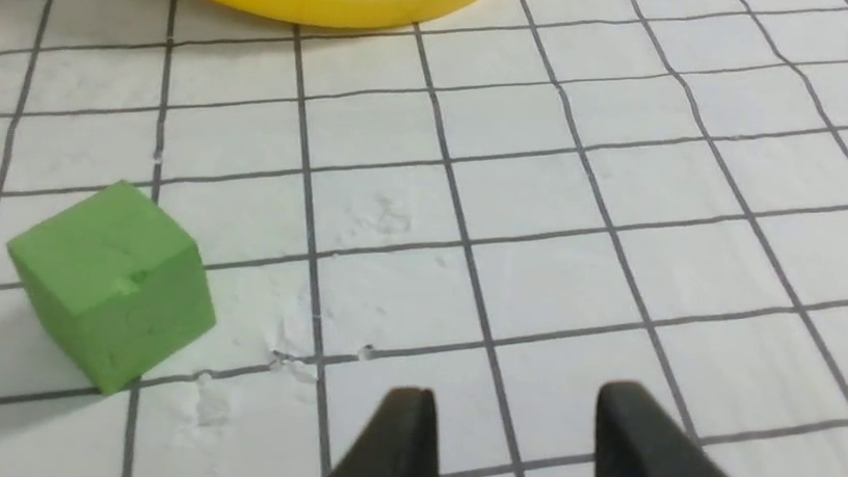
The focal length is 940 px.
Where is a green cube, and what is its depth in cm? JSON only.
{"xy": [107, 260], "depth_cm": 23.8}
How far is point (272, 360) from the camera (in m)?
0.260
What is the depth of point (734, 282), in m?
0.290
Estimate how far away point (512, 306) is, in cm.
27.9
